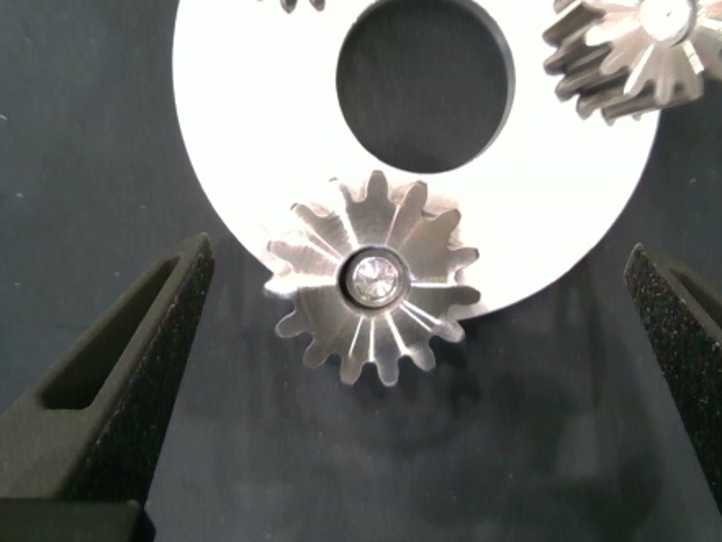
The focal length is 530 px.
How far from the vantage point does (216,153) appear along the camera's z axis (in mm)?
152

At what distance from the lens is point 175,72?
0.149 meters

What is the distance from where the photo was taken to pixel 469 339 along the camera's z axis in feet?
0.558

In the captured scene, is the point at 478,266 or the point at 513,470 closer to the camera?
the point at 478,266

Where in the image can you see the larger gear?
(372, 280)

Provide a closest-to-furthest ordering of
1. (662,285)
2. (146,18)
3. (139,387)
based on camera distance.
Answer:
(139,387) → (662,285) → (146,18)

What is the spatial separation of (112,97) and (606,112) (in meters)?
0.140

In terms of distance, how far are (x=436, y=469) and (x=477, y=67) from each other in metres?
0.128

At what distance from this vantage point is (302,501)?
0.570ft

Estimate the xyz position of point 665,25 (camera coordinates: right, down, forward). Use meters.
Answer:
(0.071, -0.057, 0.121)

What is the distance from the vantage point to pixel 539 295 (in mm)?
170

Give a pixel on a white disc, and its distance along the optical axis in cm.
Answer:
[230, 159], 15.2 cm

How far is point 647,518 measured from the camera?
0.599 feet

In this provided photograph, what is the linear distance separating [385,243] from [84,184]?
0.324ft

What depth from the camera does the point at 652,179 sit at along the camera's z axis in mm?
167

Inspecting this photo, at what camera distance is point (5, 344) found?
0.161 m

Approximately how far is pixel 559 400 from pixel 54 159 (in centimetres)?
17.3

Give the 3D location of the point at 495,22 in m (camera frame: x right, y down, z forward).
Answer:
(0.039, -0.071, 0.151)

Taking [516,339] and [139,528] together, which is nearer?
[139,528]
